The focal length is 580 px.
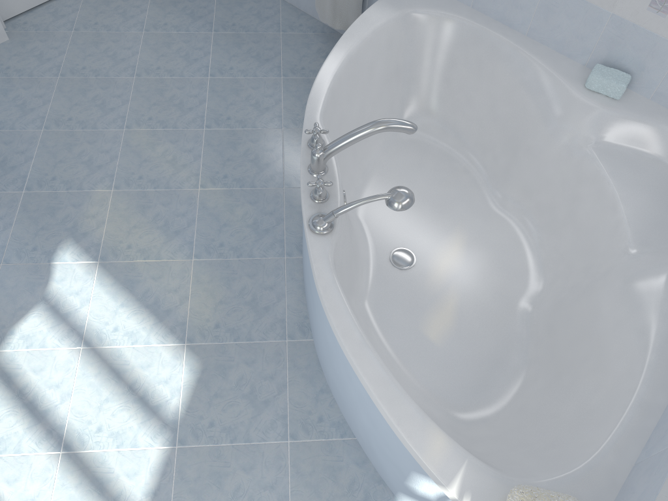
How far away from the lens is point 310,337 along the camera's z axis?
1.95 meters

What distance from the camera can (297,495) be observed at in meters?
1.66

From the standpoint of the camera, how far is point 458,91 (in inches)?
93.5

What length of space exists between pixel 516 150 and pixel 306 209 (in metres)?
0.99

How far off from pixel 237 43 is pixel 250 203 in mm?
993

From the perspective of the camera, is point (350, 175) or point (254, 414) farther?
point (350, 175)

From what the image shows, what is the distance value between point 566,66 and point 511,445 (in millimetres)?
1368

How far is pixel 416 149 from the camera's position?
243cm

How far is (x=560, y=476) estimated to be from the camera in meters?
1.30

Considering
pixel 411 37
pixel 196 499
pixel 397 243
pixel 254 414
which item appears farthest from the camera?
pixel 411 37

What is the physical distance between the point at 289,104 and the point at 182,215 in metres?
0.74

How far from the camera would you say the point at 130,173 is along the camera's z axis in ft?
7.57

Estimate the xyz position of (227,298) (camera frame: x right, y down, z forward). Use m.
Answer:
(-0.37, 0.17, 2.01)

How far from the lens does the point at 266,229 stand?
2187 millimetres

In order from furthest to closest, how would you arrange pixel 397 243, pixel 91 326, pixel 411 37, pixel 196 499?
pixel 411 37 > pixel 397 243 > pixel 91 326 > pixel 196 499

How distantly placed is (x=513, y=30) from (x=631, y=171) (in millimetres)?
710

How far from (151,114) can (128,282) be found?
84 cm

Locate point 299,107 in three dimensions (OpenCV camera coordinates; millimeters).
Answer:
(-155, -632, 2567)

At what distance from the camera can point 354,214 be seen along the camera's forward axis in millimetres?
2215

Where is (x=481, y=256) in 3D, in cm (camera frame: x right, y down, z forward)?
(55, 2, 214)

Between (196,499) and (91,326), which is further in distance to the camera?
(91,326)

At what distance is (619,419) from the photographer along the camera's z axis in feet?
4.55

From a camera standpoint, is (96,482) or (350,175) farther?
(350,175)
